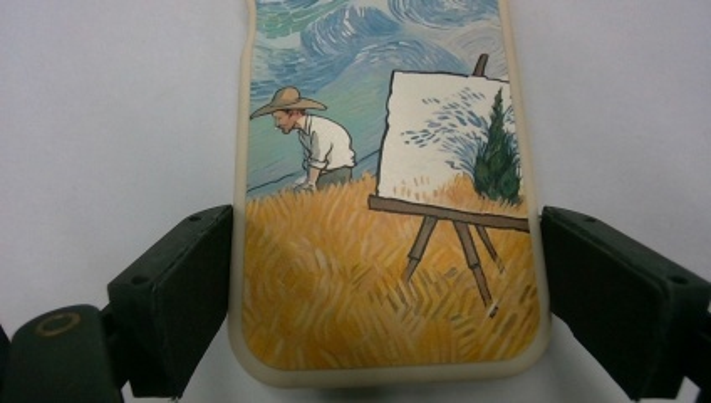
How far away from the viewer does the case at column 378, row 168 sit (cm)? Roughly is fine. Digits only.
9
How far into the scene is the spot at pixel column 168, row 311, counting from the camera (cm)? Roughly is fine. Digits only.
6
Which one is deeper in the image, the spot at pixel column 245, row 346 or the spot at pixel column 61, row 47?
spot at pixel column 61, row 47
Which is the closer of the two, the spot at pixel column 282, row 163 or the spot at pixel column 636, row 96?
spot at pixel column 282, row 163
Range to the spot at pixel column 158, row 69 (cm)? Roughly is fine. Digits only.
12
Depth to the spot at pixel column 383, row 224, please. Measure in cm. Roughly is fine. Digits only.
9
How far off is the case at column 378, row 168 from the spot at pixel column 168, row 311 (cm)? Roughly is fine. Digits only.
5
